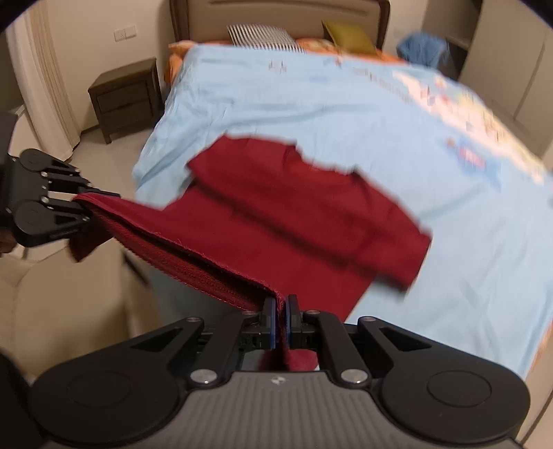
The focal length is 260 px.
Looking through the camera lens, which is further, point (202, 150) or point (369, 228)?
point (202, 150)

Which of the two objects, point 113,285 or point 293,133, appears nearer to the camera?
point 113,285

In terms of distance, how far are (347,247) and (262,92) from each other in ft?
2.09

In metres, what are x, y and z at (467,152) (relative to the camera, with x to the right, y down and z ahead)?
(0.661, -0.315, 0.693)

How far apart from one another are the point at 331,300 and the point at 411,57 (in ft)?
9.42

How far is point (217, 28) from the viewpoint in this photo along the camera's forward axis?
125.5 cm

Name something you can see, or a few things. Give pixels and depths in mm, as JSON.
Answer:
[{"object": "light blue bedspread", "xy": [311, 103], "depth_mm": 722}]

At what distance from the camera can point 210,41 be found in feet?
4.34

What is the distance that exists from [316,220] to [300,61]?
0.94 meters

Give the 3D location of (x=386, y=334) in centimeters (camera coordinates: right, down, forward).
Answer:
(3.8, 3.3, 8.1)

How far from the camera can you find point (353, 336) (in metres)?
0.09

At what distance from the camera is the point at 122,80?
3.888 ft

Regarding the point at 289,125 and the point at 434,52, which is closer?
the point at 289,125

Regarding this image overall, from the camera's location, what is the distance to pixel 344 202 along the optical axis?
17.97 inches

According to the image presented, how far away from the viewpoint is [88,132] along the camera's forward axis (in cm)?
161.9

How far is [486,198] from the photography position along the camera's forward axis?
0.55 meters

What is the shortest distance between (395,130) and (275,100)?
0.39m

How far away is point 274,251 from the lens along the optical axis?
403 millimetres
